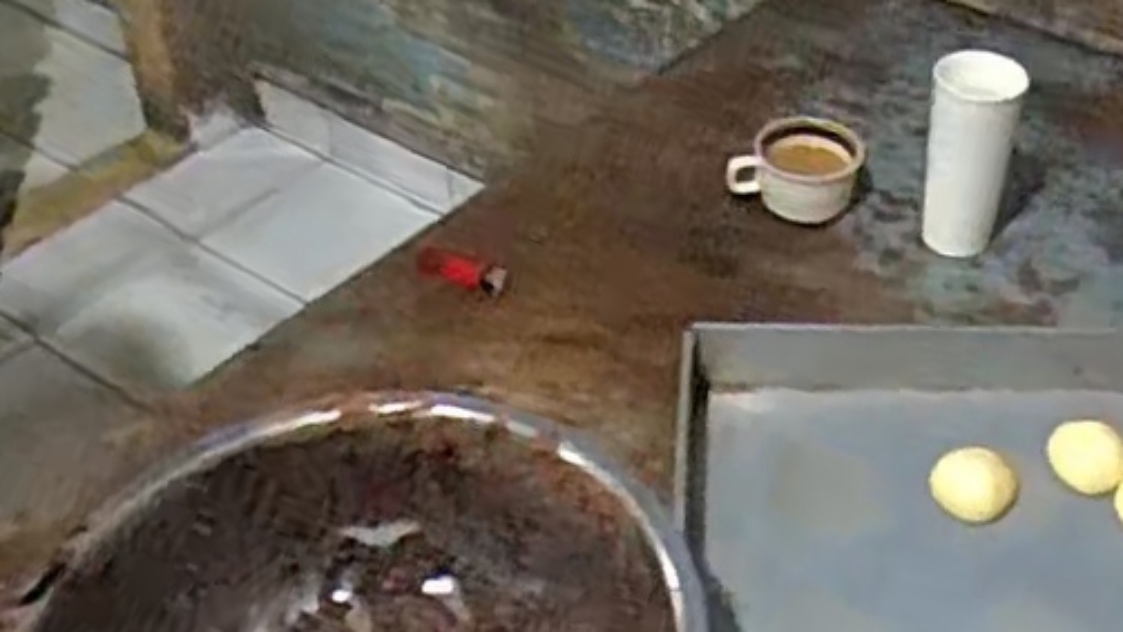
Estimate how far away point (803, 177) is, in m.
1.153
